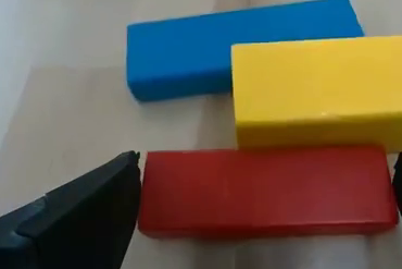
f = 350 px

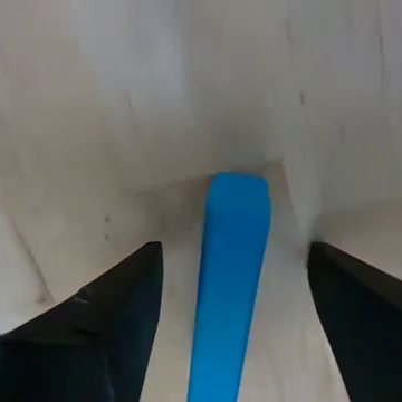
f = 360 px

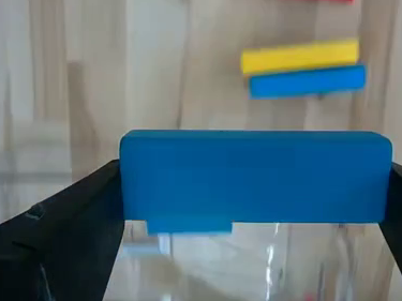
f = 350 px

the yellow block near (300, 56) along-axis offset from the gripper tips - 5.1 inches
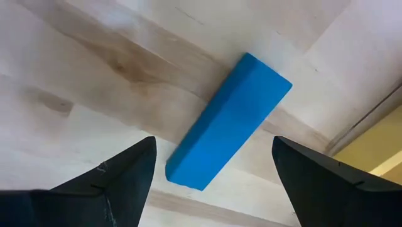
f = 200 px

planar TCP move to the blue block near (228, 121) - 0.2 inches to the right, 0.4 inches up
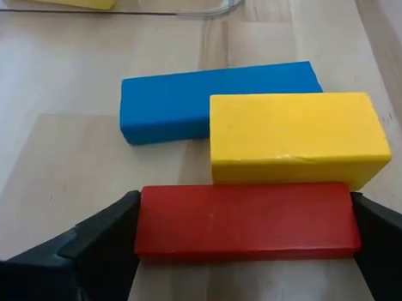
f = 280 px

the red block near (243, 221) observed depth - 3.5 inches
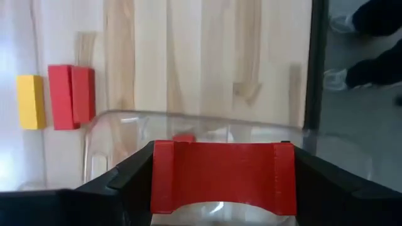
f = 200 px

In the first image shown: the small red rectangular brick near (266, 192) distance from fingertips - 0.3 inches
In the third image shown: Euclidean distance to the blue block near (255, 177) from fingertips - 0.6 inches
